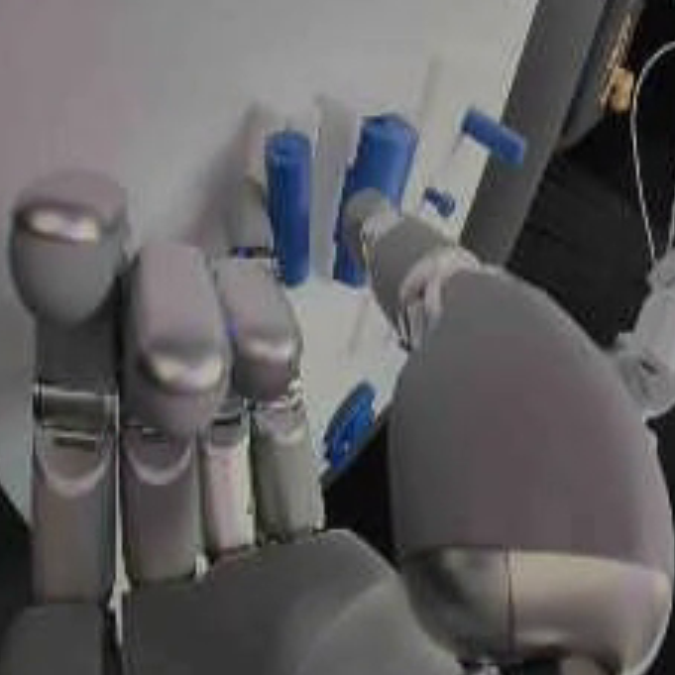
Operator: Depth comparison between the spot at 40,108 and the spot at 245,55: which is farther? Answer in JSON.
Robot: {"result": "spot at 245,55"}
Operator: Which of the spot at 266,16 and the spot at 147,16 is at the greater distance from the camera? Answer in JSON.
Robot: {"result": "spot at 266,16"}
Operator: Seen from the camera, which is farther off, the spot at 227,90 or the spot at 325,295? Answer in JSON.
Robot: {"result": "spot at 325,295"}
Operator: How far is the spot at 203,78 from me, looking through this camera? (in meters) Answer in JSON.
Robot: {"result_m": 0.100}
